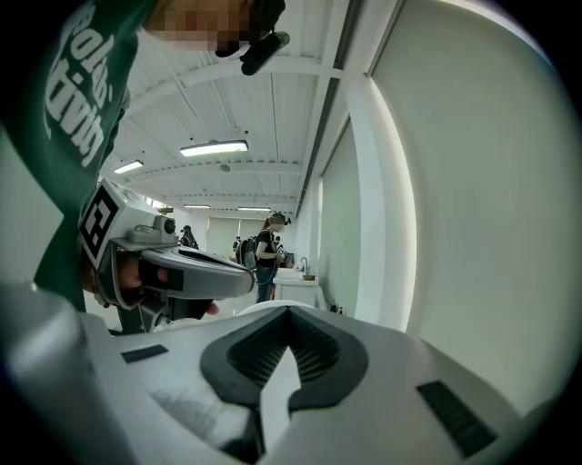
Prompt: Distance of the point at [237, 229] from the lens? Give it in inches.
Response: 171.1in

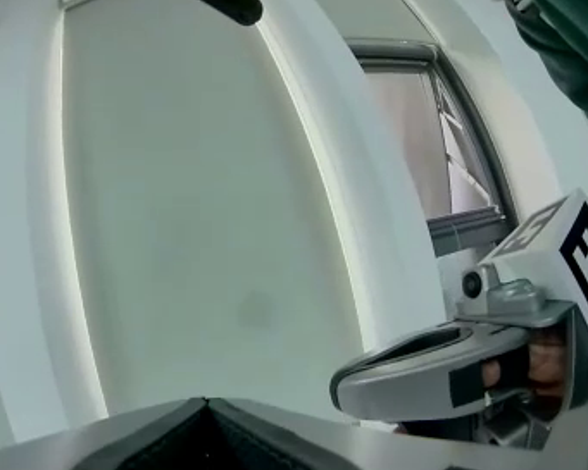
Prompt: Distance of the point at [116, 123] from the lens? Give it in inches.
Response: 24.5in

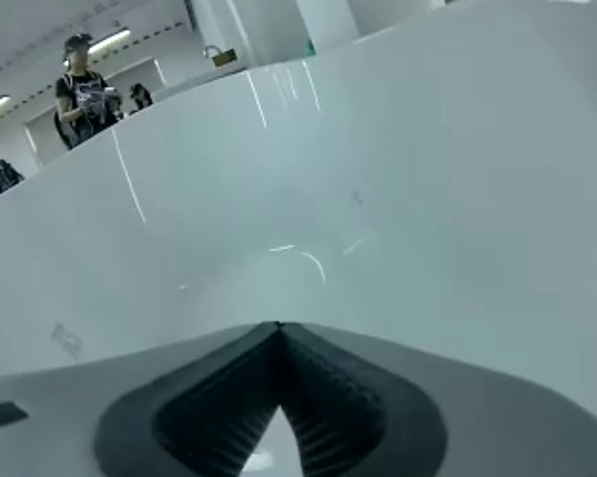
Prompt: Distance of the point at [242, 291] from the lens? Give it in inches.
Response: 26.7in

